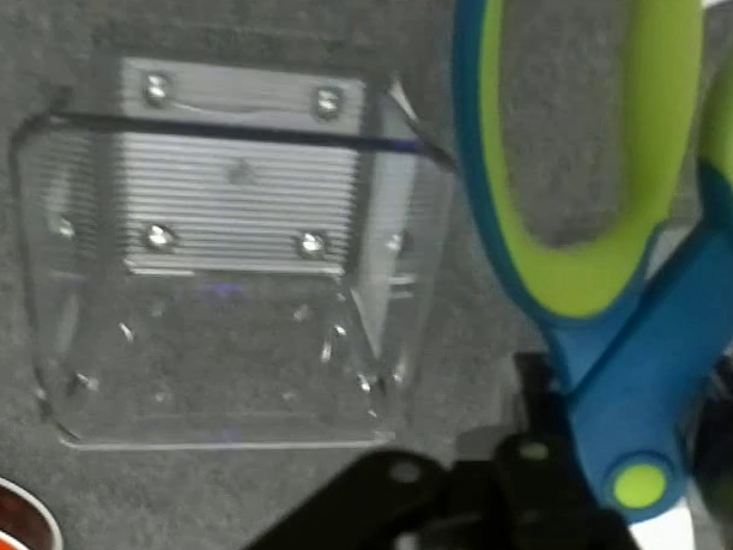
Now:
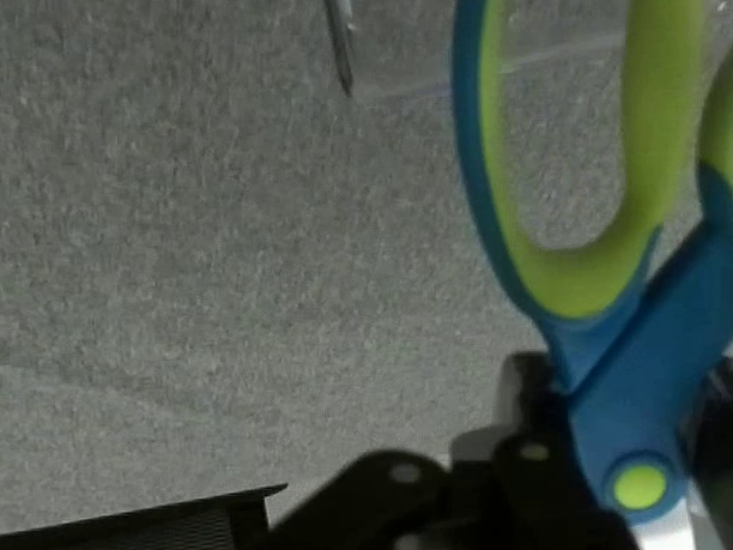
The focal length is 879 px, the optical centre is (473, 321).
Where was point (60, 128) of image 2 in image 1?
hidden
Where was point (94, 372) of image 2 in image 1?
out of view
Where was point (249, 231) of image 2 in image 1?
out of view
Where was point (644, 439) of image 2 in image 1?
moved
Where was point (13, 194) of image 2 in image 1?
out of view
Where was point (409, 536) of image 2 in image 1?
on the gripper
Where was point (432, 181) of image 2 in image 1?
out of view
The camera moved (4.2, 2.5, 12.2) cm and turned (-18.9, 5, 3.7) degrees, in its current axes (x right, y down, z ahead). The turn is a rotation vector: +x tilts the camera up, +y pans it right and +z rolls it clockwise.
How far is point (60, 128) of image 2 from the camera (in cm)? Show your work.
In image 1: hidden, so can't triangulate
Estimated depth: about 28.8 cm
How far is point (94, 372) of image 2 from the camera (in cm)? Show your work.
In image 1: out of view, so can't triangulate
Estimated depth: about 39.9 cm
